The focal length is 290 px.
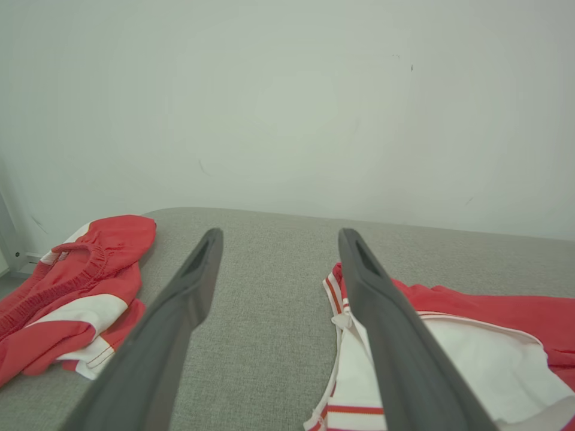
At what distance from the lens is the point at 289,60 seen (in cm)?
51.7

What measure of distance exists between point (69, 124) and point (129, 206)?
0.202 metres

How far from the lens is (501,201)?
1.944 ft

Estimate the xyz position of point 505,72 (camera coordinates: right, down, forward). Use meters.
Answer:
(0.377, -0.247, 0.504)

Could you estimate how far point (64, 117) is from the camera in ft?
1.877

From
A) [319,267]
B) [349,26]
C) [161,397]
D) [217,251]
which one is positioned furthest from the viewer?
[349,26]

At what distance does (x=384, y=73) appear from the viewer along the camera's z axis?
20.32 inches

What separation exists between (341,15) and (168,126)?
14.56 inches

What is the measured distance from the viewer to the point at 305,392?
0.200m

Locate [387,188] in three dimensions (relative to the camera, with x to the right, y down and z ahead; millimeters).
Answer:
(203, -55, 593)

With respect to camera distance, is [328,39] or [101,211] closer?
[328,39]

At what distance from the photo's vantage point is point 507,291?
1.012 ft

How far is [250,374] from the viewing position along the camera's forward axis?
0.209 meters

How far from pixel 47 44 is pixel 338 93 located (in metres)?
0.559

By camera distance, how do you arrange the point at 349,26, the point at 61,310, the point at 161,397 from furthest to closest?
the point at 349,26, the point at 61,310, the point at 161,397

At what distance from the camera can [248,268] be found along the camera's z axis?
1.037 feet

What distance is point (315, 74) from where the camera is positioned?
523 mm

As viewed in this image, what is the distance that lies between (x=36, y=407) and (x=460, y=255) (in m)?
0.454

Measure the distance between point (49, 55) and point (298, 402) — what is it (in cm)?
72.6

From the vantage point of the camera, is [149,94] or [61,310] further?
[149,94]

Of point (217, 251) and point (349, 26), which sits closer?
point (217, 251)

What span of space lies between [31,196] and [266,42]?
0.633 m

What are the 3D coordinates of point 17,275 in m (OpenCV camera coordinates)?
(-0.650, 0.144, 0.642)
